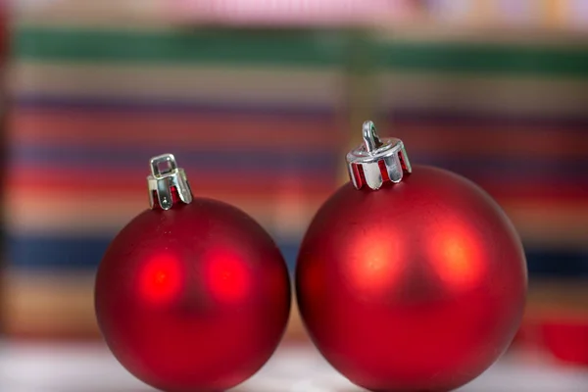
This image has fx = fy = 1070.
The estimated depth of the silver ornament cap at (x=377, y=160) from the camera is 0.280 metres.
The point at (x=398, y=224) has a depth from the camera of 0.274 metres.
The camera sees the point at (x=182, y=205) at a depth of 0.286 metres.
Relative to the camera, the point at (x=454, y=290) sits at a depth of 0.272 metres.
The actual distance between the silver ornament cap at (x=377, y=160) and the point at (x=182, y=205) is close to 0.053 metres.
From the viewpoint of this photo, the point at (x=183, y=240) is 0.278 metres away.
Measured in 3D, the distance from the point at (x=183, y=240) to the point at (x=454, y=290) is 0.071 metres.
